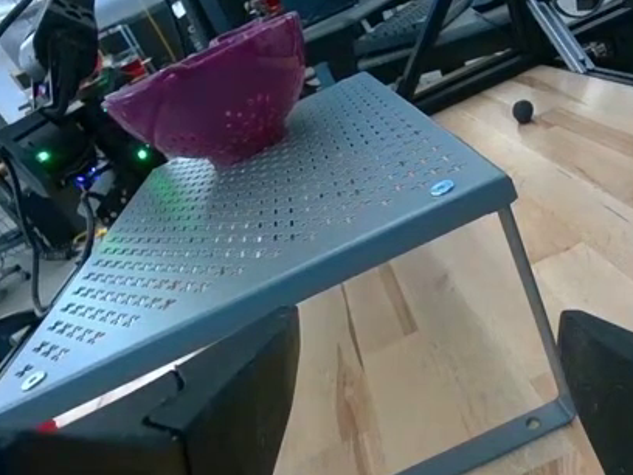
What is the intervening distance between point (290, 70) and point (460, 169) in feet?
0.59

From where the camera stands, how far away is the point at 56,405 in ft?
0.58

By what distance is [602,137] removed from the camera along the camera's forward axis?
450mm

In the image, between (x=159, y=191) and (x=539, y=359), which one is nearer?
(x=539, y=359)

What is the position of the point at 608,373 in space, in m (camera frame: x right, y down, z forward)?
(0.050, 0.023, 0.080)

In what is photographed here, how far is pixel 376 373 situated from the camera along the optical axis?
328 mm

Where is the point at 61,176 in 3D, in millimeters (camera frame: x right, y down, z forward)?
(-266, -65, 569)

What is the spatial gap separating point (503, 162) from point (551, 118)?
8.9cm

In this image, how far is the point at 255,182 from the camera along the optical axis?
0.915 feet

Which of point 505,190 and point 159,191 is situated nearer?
point 505,190

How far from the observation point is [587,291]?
0.30 metres

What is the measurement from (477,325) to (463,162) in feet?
0.56

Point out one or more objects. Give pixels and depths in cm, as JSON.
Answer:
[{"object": "metal stand", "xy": [273, 221], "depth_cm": 21.9}]

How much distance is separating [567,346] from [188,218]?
21.5 centimetres

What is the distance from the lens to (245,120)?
1.053ft

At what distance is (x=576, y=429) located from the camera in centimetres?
22.8

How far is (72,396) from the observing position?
0.584 feet

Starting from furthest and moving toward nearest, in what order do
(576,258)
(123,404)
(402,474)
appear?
1. (576,258)
2. (402,474)
3. (123,404)
